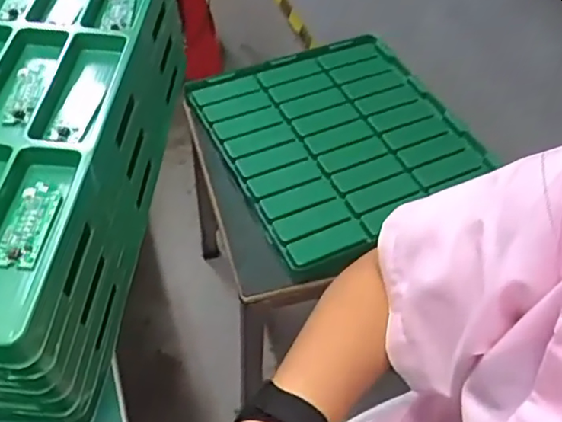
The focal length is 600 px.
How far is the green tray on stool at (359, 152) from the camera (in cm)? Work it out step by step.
Edges: (225, 74), (346, 263)
Actual span across the view ≈ 34.6 cm
Span in the image = √((346 − 225)² + (263 − 74)²) = 224 px
Distance = focal length × actual span ÷ span in the image = 600 × 34.6 ÷ 224 = 92.7 cm
